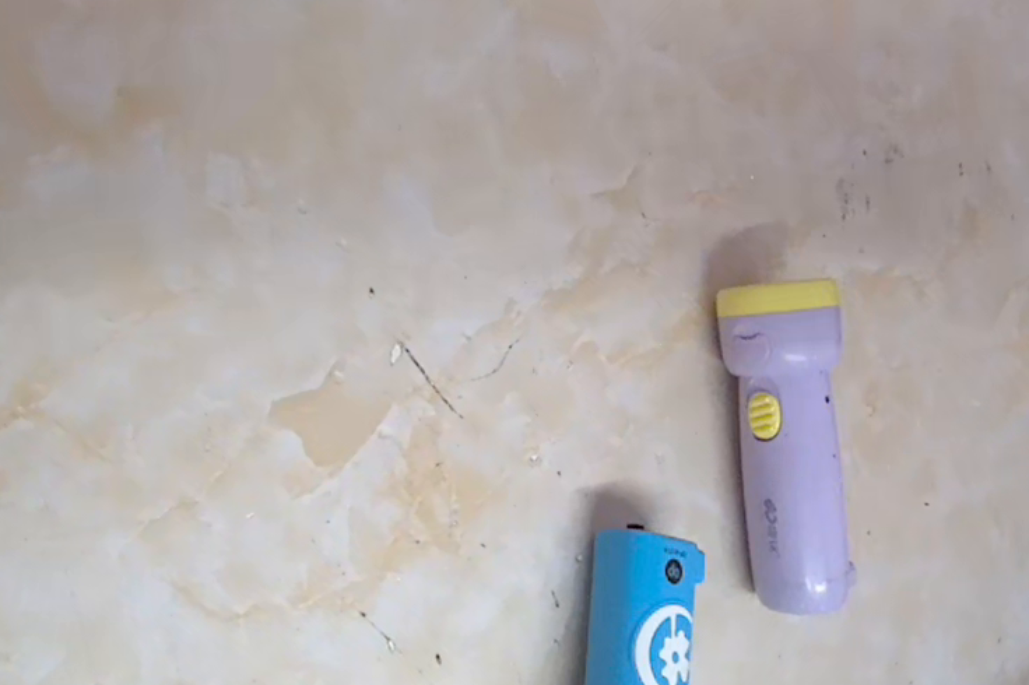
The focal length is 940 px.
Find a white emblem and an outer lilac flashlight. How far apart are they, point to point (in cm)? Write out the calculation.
White emblem: pixel (664, 640), depth ≈ 32.4 cm
Outer lilac flashlight: pixel (776, 320), depth ≈ 35.5 cm
Gap in the image plane ≈ 11.6 cm
Depth gap = 35.5 - 32.4 = 3.1 cm
Total distance = √(gap in the image plane² + depth gap²) = √(11.6² + 3.1²) = 12.0 cm
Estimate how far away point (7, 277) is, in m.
0.270
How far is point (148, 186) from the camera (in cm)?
29.0
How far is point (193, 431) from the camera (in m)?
0.290
